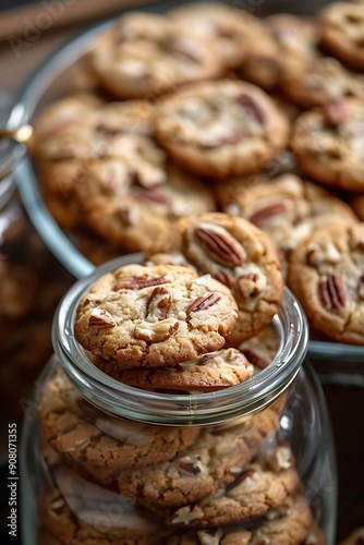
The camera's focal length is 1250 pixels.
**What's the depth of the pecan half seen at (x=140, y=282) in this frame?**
Depth: 52.1 cm.

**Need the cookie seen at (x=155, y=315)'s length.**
Best guess, 6.4 cm.

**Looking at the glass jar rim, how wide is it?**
Looks like 9.6 cm.

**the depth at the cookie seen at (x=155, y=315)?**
That's 50.2 cm.

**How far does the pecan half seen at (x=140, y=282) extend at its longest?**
I'd say 2.2 cm.

